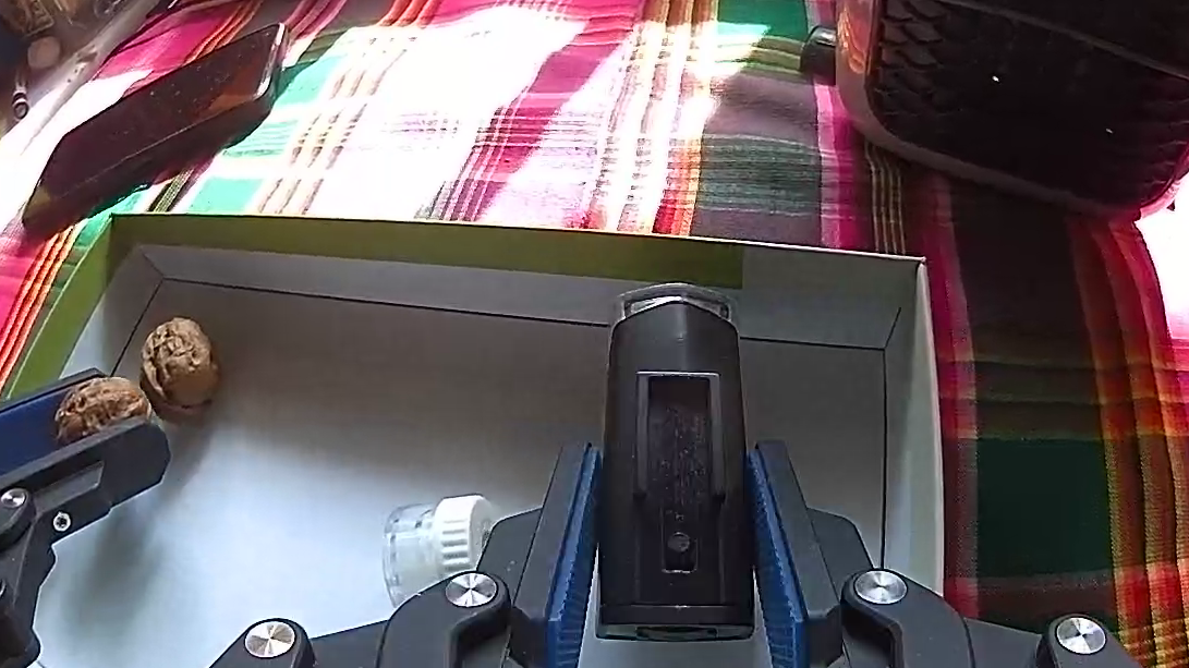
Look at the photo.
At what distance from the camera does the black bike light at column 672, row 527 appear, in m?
0.106 m.

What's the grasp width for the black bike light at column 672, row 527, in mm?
24 mm.

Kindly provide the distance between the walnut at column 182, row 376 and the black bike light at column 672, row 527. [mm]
136 mm.

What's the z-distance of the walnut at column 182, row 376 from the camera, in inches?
5.7 in.

